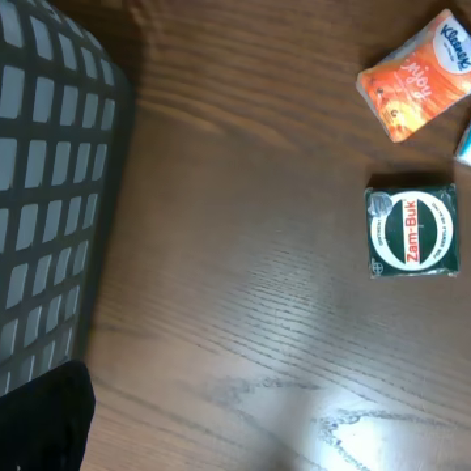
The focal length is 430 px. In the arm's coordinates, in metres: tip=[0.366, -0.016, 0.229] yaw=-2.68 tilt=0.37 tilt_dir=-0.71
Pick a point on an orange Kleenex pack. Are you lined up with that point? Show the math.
Orange Kleenex pack: pixel (436, 69)
Spot straight below the gripper: (338, 242)
Gap right in the picture ≈ 0.061 m
Gap up in the picture ≈ 0.118 m
Picture right, in the arm's axes = (cos(yaw), sin(yaw)) = (cos(-2.68), sin(-2.68)) = (-0.895, -0.445)
Picture up, in the arm's axes = (-sin(yaw), cos(yaw)) = (0.445, -0.895)
Move = gap right × picture right + gap up × picture up = 0.061 × (-0.895, -0.445) + 0.118 × (0.445, -0.895) = (-0.002, -0.133) m
Goal = tip + move = (0.366, -0.016) + (-0.002, -0.133) = (0.364, -0.149) m
Distance to move = √((-0.002)² + (-0.133)²) = 0.133 m
Lined up (within 0.02 m)? 0.133 ≥ 0.02, so no
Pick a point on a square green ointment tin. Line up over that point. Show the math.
Square green ointment tin: pixel (412, 215)
Spot straight below the gripper: (338, 242)
Gap right in the picture ≈ 0.051 m
Gap up in the picture ≈ 0.025 m
Picture right, in the arm's axes = (cos(yaw), sin(yaw)) = (cos(-2.68), sin(-2.68)) = (-0.895, -0.445)
Picture up, in the arm's axes = (-sin(yaw), cos(yaw)) = (0.445, -0.895)
Move = gap right × picture right + gap up × picture up = 0.051 × (-0.895, -0.445) + 0.025 × (0.445, -0.895) = (-0.035, -0.045) m
Goal = tip + move = (0.366, -0.016) + (-0.035, -0.045) = (0.331, -0.061) m
Distance to move = √((-0.035)² + (-0.045)²) = 0.057 m
Already lined up (within 0.02 m)? 0.057 ≥ 0.02, so no
